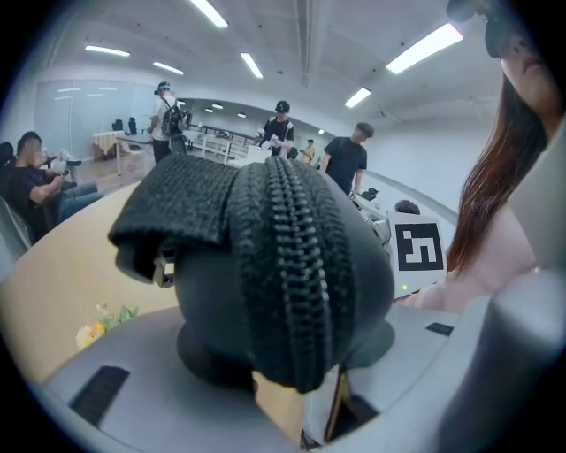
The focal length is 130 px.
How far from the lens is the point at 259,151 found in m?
1.406
